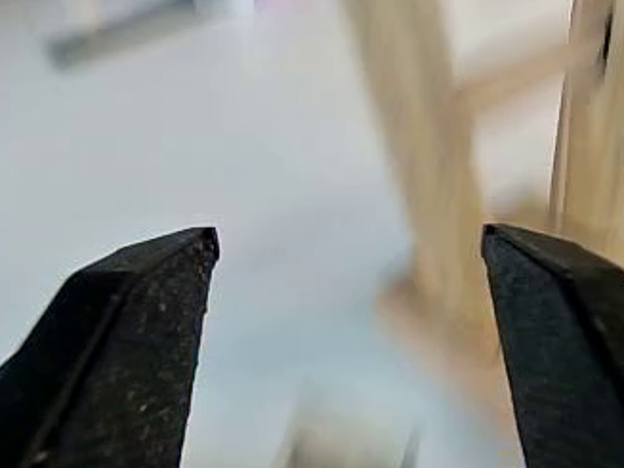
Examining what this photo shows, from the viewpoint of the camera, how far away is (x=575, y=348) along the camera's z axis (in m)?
0.066

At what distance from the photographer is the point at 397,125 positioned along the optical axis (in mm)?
222

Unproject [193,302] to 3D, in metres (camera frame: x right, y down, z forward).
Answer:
(-0.019, 0.011, 0.094)

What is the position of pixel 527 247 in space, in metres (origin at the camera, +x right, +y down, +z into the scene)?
(0.032, 0.002, 0.084)

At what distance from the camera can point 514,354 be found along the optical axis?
87 millimetres

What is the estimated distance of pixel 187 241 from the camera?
0.304 ft

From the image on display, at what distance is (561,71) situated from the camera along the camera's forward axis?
261 mm

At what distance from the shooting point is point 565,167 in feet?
0.995

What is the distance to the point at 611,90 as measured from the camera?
27.4 cm

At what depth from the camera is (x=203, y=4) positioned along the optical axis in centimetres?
77.2

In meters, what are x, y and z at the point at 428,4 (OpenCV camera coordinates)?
(0.040, -0.079, 0.193)

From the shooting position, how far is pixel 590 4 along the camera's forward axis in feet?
0.874
